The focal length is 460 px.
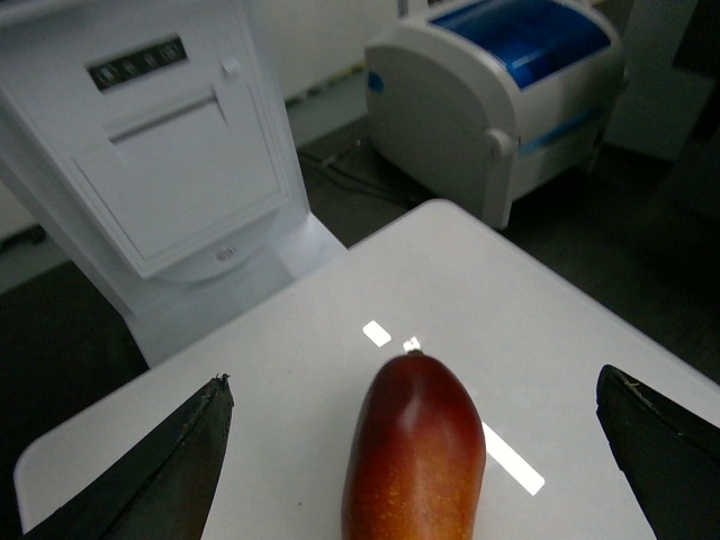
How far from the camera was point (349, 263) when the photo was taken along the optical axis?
1.161 ft

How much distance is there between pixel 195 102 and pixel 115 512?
0.247 meters

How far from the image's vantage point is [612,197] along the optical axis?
0.486m

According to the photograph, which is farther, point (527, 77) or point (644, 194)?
point (644, 194)

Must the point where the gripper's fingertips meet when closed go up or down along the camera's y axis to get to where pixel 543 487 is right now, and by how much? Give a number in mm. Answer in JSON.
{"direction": "down", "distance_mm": 86}

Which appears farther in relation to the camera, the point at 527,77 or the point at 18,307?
the point at 18,307

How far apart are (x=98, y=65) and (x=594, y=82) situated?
0.378 m

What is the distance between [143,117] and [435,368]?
8.18 inches

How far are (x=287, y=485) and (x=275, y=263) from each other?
20.0 centimetres

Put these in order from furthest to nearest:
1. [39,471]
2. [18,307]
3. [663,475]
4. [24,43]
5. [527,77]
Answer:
[18,307], [527,77], [39,471], [24,43], [663,475]

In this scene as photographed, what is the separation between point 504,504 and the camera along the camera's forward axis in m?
0.230

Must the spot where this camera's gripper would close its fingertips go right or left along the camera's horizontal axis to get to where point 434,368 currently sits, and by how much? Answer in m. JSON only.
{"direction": "right", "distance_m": 0.024}

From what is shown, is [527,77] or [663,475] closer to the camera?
[663,475]

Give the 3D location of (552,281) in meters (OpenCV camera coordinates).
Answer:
(0.134, 0.002, 0.330)

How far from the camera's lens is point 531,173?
415mm

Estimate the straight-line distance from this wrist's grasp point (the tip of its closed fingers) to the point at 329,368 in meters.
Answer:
0.202

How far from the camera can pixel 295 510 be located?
23.5cm

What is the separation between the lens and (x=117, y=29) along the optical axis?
0.723 ft

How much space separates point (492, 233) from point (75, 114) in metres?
0.282

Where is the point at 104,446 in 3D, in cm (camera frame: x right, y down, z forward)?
(-16.3, 10.2, 27.5)

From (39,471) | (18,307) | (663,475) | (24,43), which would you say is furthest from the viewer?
(18,307)

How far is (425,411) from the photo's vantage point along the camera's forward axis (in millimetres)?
205

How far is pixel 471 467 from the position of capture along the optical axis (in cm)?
20.1

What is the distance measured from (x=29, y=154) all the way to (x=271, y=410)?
0.660 feet

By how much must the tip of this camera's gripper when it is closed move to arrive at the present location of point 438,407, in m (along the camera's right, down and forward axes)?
(0.022, 0.036, 0.107)

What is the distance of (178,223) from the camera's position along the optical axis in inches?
11.62

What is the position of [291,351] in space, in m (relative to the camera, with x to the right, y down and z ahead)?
(-0.053, 0.049, 0.307)
